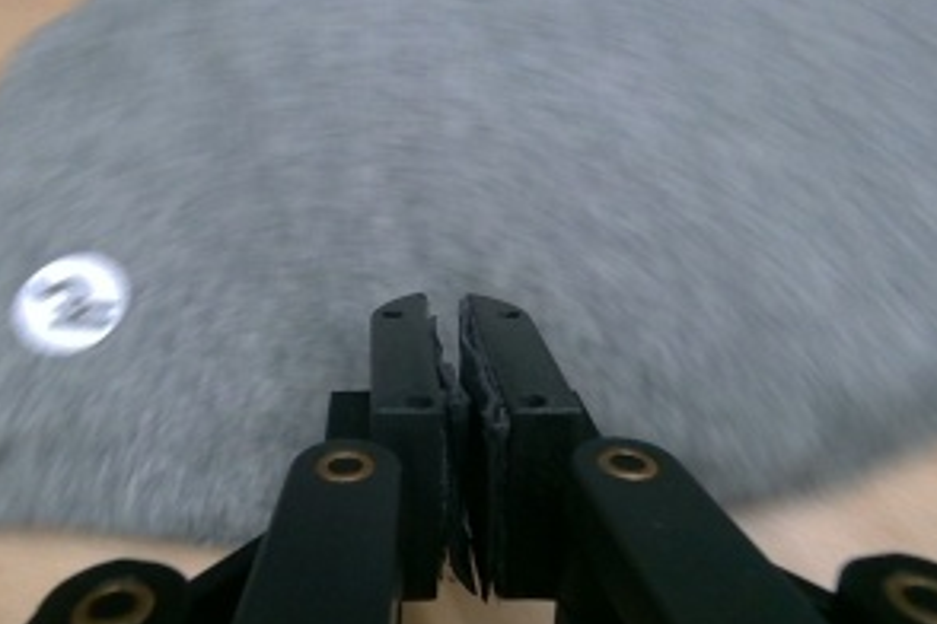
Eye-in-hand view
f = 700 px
Which way would you flick the hat, right or left from the camera's view, to shrink its gap to the badge? Answer in JSON.
Answer: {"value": "left"}
Which sideways nudge to the hat is the risky one with the badge nearby, left or right from the camera's view? Answer in JSON.
Answer: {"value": "left"}
